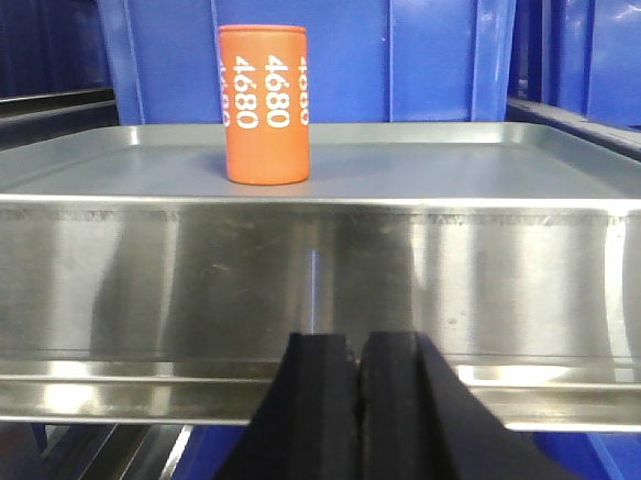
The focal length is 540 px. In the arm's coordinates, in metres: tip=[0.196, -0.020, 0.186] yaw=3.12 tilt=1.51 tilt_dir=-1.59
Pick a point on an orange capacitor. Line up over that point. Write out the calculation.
Orange capacitor: at (265, 101)
Where the gripper would land: (352, 356)
Error right in the image ≈ -0.042 m
Error up in the image ≈ 0.180 m
Image right, in the arm's axes = (cos(yaw), sin(yaw)) = (cos(3.12), sin(3.12)) = (-1.000, 0.022)
Image up, in the arm's axes = (-sin(yaw), cos(yaw)) = (-0.022, -1.000)
Move = error right × image right + error up × image up = -0.042 × (-1.000, 0.022) + 0.180 × (-0.022, -1.000) = (0.038, -0.181) m
Target = tip + move = (0.196, -0.020) + (0.038, -0.181) = (0.234, -0.201) m
Distance to move = √(0.038² + (-0.181)²) = 0.185 m
Lined up already (within 0.02 m)? 0.185 ≥ 0.02, so no
